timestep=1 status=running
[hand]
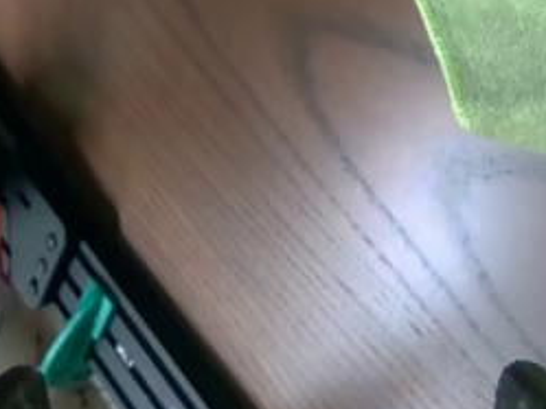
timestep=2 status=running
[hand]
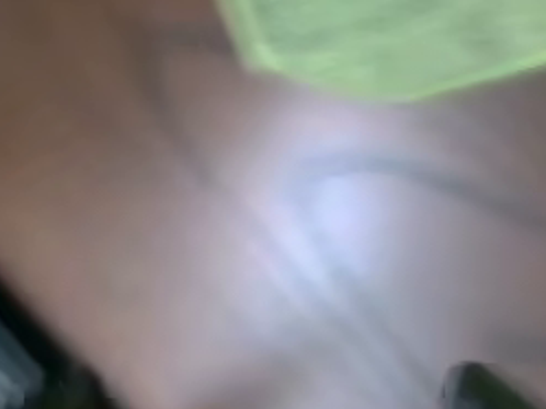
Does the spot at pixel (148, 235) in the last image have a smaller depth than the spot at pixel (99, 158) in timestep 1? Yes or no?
Yes.

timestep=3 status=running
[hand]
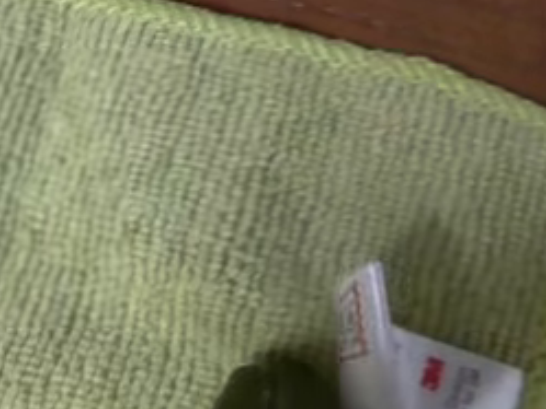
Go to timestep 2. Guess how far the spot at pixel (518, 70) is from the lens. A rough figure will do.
23 cm.

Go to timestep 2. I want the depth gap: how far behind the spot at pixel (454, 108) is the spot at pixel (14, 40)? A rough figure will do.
11 cm.

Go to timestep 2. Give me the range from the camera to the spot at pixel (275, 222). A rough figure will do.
29 cm.

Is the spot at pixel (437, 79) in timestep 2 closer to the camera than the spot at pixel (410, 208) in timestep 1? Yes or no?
Yes.

